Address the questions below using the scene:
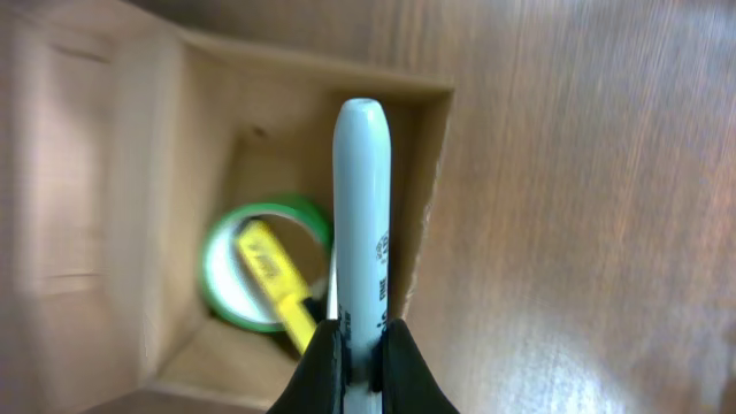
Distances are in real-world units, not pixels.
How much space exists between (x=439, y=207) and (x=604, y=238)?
13.4cm

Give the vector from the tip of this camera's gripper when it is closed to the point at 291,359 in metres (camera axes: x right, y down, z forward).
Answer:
(-0.051, 0.068, 0.154)

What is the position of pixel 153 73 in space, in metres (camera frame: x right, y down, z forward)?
(-0.157, -0.099, 0.270)

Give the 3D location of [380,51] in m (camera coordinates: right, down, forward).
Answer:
(0.008, -0.112, 0.266)

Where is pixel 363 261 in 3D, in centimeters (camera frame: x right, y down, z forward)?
(-0.1, 1.1, 7.9)

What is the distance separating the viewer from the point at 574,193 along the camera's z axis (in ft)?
0.937

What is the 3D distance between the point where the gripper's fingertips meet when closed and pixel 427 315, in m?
0.222

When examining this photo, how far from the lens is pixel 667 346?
31.0 cm

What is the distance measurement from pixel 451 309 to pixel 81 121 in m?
0.320

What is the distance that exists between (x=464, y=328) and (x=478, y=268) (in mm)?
53

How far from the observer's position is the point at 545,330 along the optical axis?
0.307 meters

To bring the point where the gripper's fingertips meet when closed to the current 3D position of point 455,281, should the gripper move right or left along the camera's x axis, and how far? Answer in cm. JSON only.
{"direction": "right", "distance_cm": 7.0}

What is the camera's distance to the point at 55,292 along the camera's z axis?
0.995ft

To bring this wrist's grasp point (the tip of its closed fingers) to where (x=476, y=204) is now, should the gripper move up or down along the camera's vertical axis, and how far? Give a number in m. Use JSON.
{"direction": "up", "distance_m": 0.037}

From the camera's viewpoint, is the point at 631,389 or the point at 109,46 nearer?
the point at 109,46

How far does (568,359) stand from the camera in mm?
312

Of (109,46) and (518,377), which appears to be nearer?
(109,46)

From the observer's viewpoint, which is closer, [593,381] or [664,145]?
[664,145]

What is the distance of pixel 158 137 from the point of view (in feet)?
0.915

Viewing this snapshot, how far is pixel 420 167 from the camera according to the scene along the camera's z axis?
11.04 inches

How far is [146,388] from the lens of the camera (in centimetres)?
31.9

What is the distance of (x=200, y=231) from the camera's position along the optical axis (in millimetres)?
292

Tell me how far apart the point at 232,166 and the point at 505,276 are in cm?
23.0

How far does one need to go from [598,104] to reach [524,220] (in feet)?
0.328

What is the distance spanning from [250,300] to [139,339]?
0.409ft
